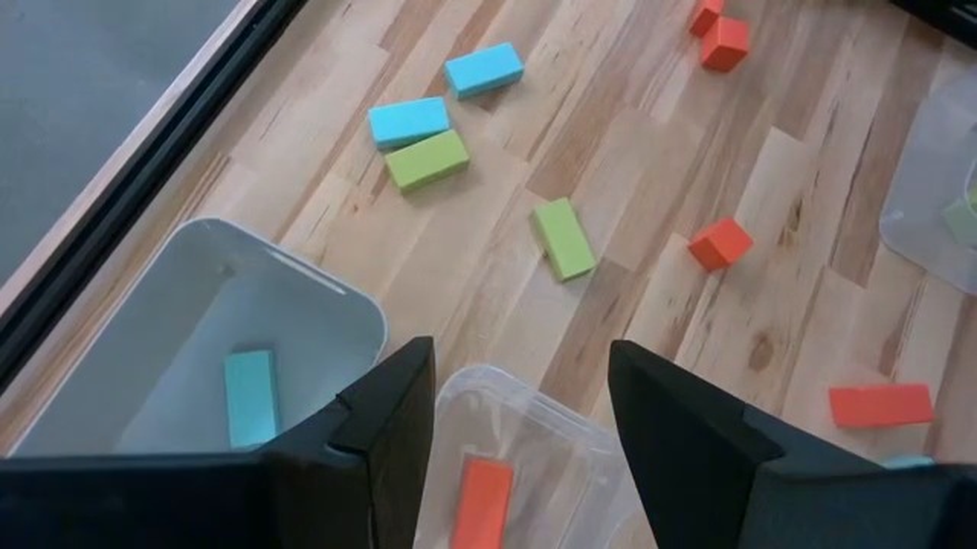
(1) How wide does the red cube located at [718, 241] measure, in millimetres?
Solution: roughly 42 millimetres
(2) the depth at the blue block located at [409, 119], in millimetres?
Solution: roughly 390 millimetres
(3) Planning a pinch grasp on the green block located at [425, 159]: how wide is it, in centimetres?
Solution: roughly 3.3 centimetres
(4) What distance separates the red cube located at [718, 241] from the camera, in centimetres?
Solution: roughly 38.7 centimetres
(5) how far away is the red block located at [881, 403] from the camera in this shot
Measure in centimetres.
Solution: roughly 37.8 centimetres
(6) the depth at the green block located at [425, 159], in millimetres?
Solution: roughly 385 millimetres
